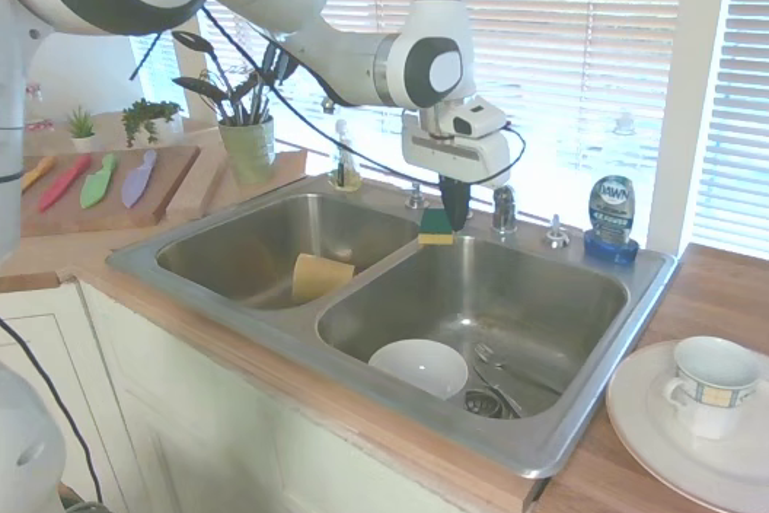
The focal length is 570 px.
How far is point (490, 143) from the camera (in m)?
0.771
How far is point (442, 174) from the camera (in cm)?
87.5
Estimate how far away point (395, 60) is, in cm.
67.6
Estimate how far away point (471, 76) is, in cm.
78.4
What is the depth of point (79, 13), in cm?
35.1
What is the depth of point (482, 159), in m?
0.782
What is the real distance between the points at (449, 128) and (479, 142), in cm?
4.8
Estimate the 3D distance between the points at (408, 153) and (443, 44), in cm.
24.0
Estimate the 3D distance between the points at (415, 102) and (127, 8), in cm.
38.7
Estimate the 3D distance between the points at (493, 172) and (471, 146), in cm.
4.7
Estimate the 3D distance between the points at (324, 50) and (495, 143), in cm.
25.2
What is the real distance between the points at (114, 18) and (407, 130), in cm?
55.8
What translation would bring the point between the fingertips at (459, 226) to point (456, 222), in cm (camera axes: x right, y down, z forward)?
-0.5, -0.7, -1.8
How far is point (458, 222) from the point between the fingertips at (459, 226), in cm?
2.2
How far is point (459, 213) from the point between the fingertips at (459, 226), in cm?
3.6
